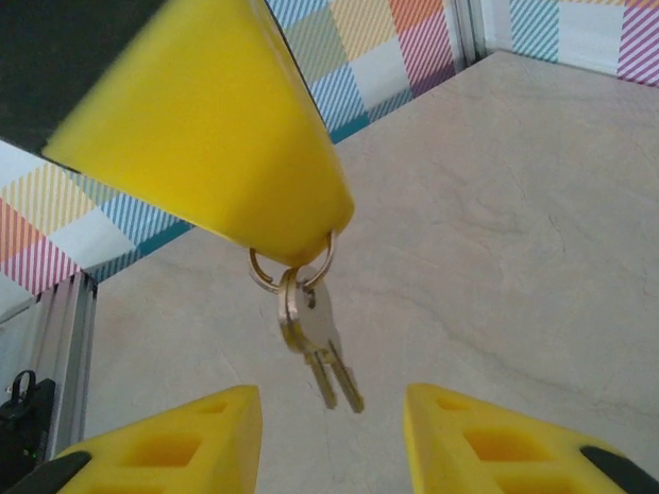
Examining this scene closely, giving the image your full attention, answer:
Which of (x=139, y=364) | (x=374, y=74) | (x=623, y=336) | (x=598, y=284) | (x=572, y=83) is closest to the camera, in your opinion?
(x=623, y=336)

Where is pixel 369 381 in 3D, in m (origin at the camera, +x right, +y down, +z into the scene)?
(0.032, 0.109, 0.336)

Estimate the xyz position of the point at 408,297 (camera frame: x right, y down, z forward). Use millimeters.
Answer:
(72, 46, 380)

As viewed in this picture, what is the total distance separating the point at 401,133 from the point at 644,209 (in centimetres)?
31.2

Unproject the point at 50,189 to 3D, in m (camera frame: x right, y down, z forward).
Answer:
(-0.392, -0.081, 0.578)

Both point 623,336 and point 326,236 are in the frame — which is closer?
point 326,236

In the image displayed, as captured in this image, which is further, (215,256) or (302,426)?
(215,256)

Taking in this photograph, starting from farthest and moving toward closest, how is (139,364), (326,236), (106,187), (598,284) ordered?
(106,187) → (139,364) → (598,284) → (326,236)

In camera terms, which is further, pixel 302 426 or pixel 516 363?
pixel 302 426

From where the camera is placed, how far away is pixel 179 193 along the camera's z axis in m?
0.06

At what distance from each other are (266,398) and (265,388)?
1.0cm

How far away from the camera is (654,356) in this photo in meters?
0.27

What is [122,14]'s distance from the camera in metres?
0.05

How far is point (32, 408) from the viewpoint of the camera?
0.45 metres

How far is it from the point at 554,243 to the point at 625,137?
15.9 cm

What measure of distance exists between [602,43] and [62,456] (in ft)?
2.06

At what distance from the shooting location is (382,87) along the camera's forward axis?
687mm

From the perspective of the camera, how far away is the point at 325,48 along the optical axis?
2.030 feet

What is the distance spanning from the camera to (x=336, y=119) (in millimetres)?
686

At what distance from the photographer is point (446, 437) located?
67 millimetres

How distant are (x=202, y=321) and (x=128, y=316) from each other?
0.13 m

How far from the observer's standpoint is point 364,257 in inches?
17.27

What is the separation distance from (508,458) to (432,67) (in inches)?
28.74
